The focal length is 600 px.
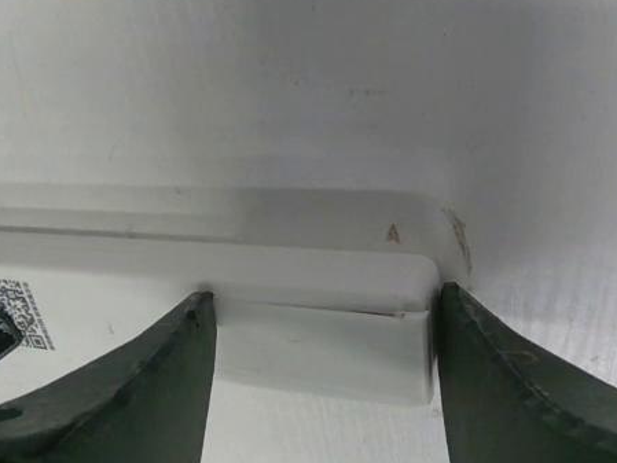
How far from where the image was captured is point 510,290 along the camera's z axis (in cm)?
13.8

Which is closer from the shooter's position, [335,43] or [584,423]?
[584,423]

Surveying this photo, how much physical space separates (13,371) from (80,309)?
1.90 inches

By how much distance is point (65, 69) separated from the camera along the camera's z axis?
14.1 cm

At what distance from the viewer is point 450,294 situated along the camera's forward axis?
13.3 centimetres

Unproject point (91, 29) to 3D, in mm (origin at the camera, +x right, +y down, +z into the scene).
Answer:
(-48, -45, 134)

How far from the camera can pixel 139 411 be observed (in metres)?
0.085

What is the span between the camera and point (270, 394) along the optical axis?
183 mm

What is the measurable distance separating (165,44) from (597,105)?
9.0 cm

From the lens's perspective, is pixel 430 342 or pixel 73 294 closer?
pixel 430 342

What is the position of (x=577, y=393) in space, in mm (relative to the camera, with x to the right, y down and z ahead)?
(37, 22, 79)

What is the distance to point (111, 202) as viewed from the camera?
159 mm

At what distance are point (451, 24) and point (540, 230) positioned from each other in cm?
4.9

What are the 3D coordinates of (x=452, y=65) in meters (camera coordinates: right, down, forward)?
(0.028, -0.032, 0.115)

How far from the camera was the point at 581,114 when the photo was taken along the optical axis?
11.2cm

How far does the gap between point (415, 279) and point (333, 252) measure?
0.022 m

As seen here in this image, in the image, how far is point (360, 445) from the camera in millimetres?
183

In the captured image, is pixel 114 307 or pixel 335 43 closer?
pixel 335 43

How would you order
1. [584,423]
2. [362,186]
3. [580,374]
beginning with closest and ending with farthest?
1. [584,423]
2. [580,374]
3. [362,186]

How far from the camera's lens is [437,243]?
13.7 centimetres

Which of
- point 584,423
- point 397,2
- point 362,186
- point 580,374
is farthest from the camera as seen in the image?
point 362,186

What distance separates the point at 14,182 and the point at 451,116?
0.392 ft

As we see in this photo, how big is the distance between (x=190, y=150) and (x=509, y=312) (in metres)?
0.086
